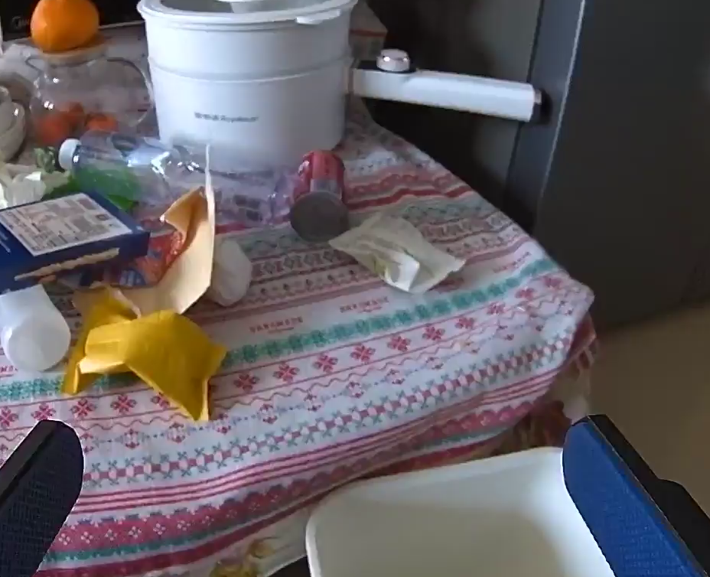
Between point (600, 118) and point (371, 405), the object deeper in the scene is point (600, 118).
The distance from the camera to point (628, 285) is 797 mm.
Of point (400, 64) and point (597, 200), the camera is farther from point (597, 200).
